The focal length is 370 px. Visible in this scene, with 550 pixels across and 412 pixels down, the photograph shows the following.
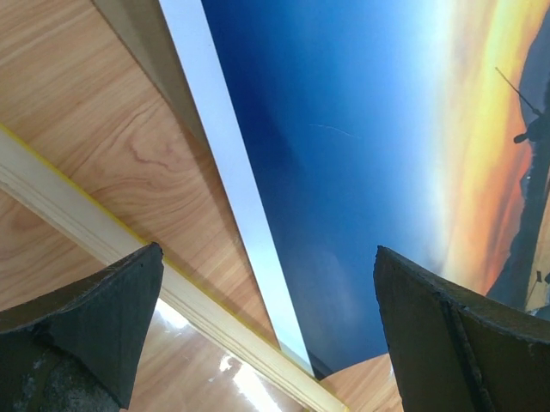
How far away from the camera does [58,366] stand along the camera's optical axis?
0.075 metres

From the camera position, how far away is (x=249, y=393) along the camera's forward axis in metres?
0.243

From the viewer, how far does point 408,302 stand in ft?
0.367

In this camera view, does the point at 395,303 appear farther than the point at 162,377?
No

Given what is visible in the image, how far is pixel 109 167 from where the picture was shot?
17.8 cm

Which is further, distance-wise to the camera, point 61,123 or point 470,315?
point 61,123

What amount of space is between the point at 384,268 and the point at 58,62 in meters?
0.162

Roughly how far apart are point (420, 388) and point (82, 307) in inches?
3.61

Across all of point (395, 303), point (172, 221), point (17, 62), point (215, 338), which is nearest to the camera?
point (395, 303)

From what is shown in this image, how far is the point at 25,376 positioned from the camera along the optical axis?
6.5cm

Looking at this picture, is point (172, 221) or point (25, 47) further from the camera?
point (172, 221)

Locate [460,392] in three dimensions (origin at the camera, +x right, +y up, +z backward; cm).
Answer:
(4.1, -4.2, -8.3)

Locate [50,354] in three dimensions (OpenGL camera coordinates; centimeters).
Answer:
(-4.5, -3.0, -7.2)

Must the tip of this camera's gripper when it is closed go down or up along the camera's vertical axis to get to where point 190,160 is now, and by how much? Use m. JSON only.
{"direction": "up", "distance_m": 0.043}

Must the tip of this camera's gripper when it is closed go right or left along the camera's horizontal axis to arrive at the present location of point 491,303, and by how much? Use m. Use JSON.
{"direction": "right", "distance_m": 0.056}

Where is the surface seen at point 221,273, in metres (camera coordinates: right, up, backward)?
(-0.032, -0.040, -0.217)

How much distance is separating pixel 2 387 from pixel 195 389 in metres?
0.183

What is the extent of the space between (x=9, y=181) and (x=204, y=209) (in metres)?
0.091

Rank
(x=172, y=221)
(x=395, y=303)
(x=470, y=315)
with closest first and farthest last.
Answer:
(x=470, y=315)
(x=395, y=303)
(x=172, y=221)

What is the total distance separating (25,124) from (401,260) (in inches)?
6.42

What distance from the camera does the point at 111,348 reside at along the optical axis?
0.100m

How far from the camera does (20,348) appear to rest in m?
0.063

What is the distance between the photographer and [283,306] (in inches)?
9.50

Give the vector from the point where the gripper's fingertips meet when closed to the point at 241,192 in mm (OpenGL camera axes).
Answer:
(-15, 26, -51)

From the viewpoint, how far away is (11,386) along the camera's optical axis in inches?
2.41

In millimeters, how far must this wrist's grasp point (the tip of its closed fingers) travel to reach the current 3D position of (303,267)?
91

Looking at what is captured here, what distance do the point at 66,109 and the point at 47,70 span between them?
0.017 meters
